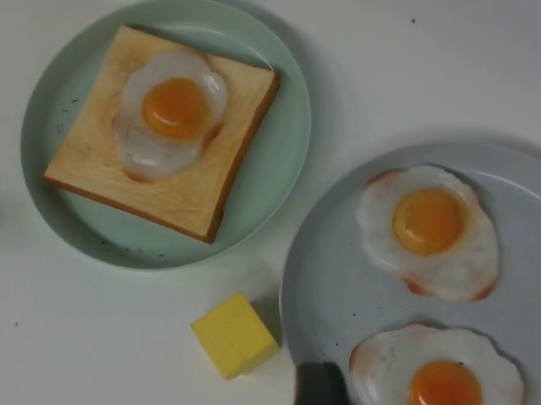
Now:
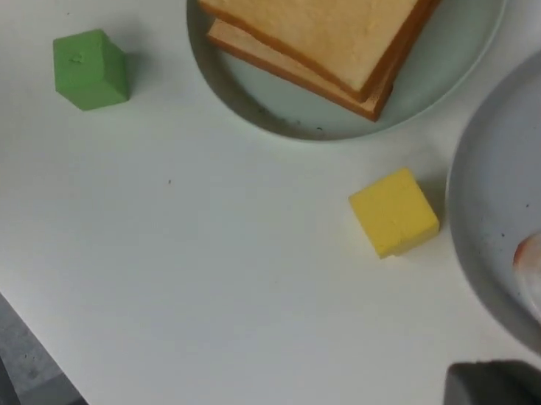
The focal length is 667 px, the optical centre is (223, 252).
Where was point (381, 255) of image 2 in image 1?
[226, 377]
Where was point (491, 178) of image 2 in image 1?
[320, 292]
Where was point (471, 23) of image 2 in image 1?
[285, 153]
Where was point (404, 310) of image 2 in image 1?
out of view
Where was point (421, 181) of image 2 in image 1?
[255, 303]
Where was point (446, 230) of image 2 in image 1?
[284, 345]
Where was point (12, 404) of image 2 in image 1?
out of view
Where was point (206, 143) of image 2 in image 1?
[51, 281]
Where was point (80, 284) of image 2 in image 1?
out of view
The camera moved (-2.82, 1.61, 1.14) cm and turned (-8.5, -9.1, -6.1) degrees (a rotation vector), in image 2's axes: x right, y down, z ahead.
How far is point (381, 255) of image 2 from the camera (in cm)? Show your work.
Match in image 1: (226, 377)
Lens distortion: small
Corrected for the turn = (226, 377) rotated by (8.5, 9.1, 6.1) degrees = (324, 283)
Parallax in x = 324 - 381 = -57 px
Pixels from centre = 324 - 223 = 101 px
Depth = (focal length · move right - pixels from centre · move ahead) / parallax = (667 · (-2.82) - 101 · 1.14) / (-57) = (-1880.94 - 115.14) / (-57) = -1996.08 / (-57) = 35.0 cm
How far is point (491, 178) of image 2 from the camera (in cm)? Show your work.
Match in image 1: (320, 292)
Lens distortion: small
Corrected for the turn = (320, 292) rotated by (8.5, 9.1, 6.1) degrees = (432, 209)
Parallax in x = 432 - 491 = -59 px
Pixels from centre = 432 - 223 = 209 px
Depth = (focal length · move right - pixels from centre · move ahead) / parallax = (667 · (-2.82) - 209 · 1.14) / (-59) = (-1880.94 - 238.26) / (-59) = -2119.2 / (-59) = 35.9 cm
